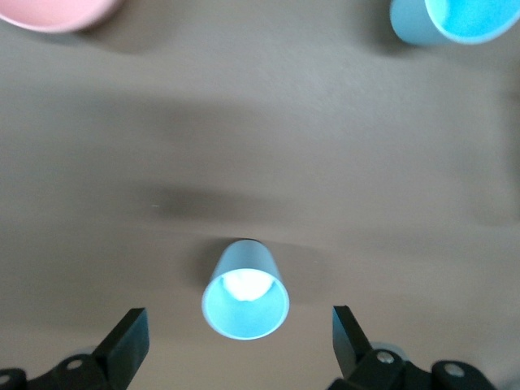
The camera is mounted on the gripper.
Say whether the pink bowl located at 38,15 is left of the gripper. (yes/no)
yes
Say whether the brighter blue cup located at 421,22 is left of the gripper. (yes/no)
no
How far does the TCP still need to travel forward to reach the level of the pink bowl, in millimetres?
113 mm
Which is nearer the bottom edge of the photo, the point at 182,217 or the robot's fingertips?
the robot's fingertips
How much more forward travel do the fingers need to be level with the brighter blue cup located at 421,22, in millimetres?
87 mm
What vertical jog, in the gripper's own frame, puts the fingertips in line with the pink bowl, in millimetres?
194 mm up
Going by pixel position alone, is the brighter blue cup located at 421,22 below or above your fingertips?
above
